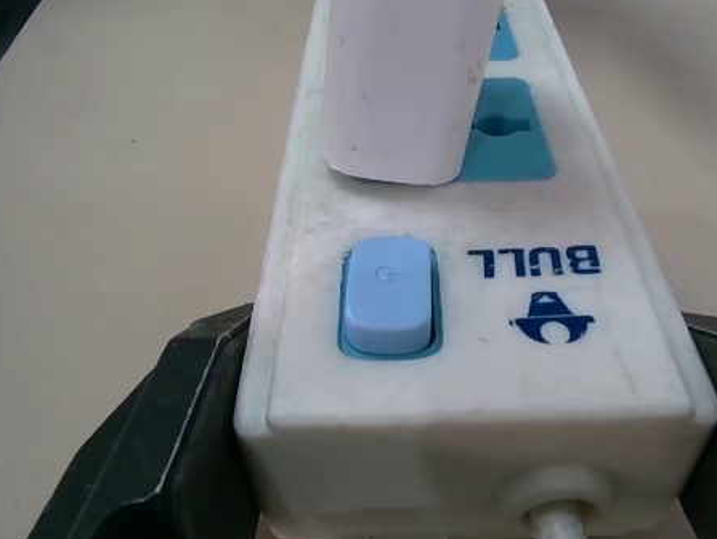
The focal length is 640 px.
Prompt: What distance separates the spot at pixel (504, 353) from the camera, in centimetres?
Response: Maybe 7.3 cm.

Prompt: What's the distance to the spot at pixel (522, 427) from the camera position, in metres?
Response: I'd estimate 0.068 m.

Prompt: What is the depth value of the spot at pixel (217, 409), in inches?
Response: Maybe 2.8 in.

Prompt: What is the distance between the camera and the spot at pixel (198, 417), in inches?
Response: Roughly 2.7 in.

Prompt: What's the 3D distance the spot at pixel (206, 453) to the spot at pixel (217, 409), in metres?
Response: My estimate is 0.006 m.

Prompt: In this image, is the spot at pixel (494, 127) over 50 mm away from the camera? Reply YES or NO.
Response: YES

